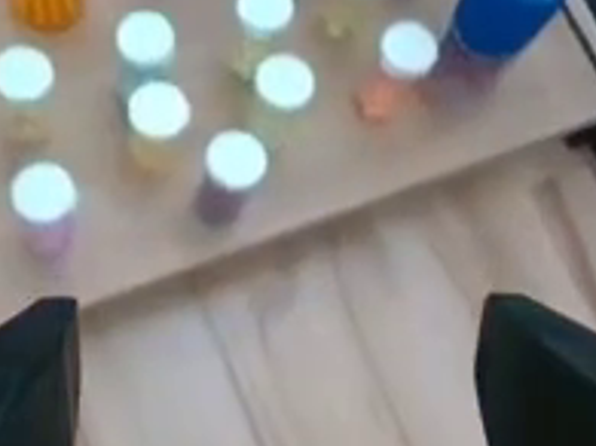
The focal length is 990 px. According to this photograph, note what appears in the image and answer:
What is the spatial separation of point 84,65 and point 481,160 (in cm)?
21.0

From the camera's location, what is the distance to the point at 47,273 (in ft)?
1.488

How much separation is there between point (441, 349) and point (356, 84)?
14.5cm

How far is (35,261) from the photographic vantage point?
454mm

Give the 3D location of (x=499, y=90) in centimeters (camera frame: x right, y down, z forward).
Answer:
(10.6, -7.2, 54.1)

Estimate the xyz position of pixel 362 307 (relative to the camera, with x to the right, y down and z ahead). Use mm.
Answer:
(32, 43, 527)

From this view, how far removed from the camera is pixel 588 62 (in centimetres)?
56.5

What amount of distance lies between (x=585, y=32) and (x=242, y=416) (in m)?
0.311

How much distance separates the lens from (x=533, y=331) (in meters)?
0.096

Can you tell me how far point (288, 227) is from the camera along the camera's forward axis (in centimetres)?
48.5

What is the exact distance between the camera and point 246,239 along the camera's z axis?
47.9 cm

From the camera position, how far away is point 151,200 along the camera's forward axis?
47.5 centimetres

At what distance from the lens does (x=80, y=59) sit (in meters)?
0.491

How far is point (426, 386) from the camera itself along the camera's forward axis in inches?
20.50

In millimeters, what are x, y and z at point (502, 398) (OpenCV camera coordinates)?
(20, 17, 102)
